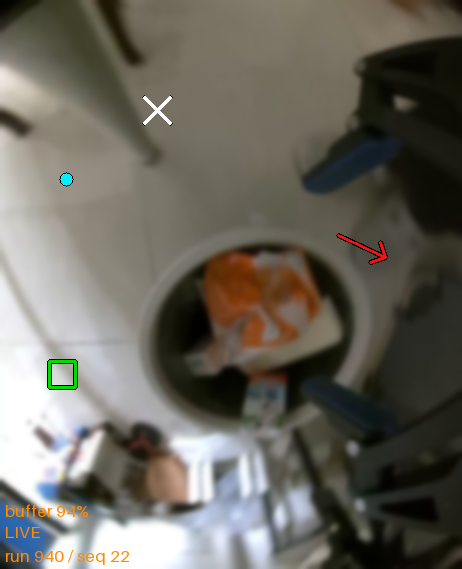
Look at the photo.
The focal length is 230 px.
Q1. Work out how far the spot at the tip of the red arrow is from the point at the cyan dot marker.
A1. approx. 71.2 cm

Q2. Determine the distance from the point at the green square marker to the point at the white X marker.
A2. approx. 68.5 cm

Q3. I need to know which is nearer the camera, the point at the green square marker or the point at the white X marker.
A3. the point at the white X marker

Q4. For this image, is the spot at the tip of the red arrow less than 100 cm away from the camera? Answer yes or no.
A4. yes

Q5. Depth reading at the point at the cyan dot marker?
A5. approx. 35.3 cm

